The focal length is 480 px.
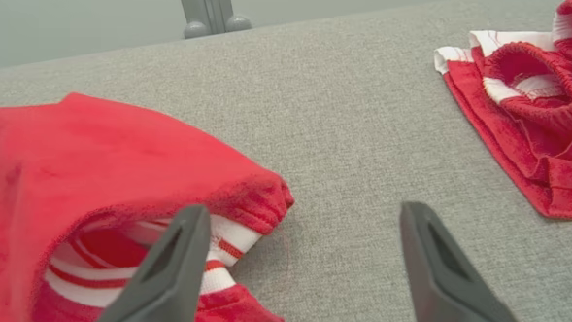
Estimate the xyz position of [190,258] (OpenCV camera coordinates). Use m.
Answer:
(-0.018, 0.019, 0.092)

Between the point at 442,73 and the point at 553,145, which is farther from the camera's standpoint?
the point at 442,73

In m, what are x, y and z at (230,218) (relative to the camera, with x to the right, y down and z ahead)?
(-0.022, 0.023, 0.187)

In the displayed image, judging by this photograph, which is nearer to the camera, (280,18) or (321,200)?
(321,200)

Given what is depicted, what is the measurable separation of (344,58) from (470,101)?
0.348ft

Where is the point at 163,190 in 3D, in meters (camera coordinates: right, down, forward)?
(-0.041, 0.010, 0.161)

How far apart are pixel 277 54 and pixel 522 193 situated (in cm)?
20.9

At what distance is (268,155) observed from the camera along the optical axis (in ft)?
0.876

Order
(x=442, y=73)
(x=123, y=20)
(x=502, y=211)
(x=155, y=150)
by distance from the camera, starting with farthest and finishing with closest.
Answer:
(x=123, y=20) → (x=442, y=73) → (x=502, y=211) → (x=155, y=150)

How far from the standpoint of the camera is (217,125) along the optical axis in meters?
0.296

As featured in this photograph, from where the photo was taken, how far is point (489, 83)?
274mm

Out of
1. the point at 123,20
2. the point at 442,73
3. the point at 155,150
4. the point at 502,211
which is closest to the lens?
the point at 155,150

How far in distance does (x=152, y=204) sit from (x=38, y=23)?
739 millimetres

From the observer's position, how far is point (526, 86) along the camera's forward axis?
0.272 m

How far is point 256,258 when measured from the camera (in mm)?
213

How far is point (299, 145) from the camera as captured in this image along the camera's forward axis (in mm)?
271

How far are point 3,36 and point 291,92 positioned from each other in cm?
66.0

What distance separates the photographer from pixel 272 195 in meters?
0.196

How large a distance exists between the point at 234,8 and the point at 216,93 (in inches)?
19.52

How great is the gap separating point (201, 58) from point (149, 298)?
12.78 inches

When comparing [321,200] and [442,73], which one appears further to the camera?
[442,73]

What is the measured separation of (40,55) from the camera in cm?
79.2

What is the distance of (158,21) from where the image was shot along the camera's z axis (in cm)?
77.6
